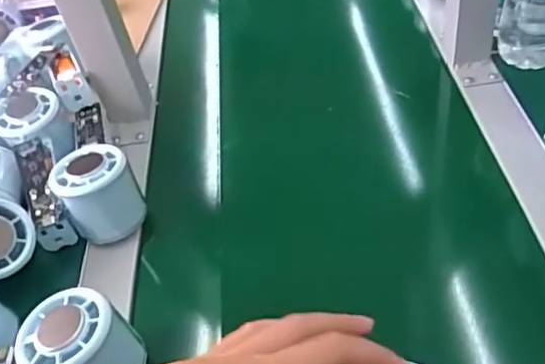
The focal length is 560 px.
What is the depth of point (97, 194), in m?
0.415
